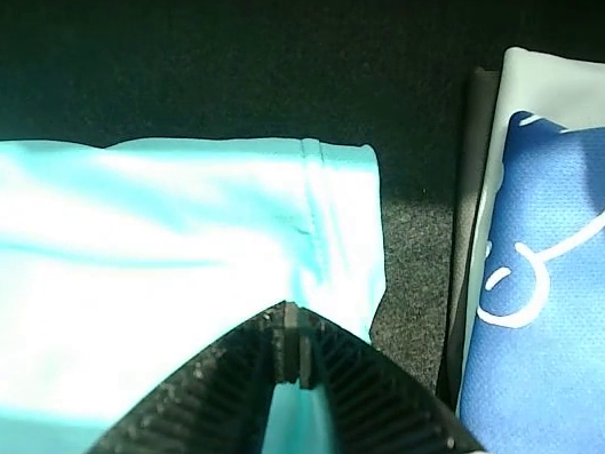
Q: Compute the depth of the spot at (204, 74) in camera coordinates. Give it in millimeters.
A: Around 203 millimeters
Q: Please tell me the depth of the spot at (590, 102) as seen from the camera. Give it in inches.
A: Around 6.9 inches
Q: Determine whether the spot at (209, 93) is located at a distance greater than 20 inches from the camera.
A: No
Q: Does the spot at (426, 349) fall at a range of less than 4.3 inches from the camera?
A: No
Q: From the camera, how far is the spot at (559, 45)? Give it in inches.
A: Around 7.8 inches
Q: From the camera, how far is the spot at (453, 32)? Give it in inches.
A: Around 7.9 inches
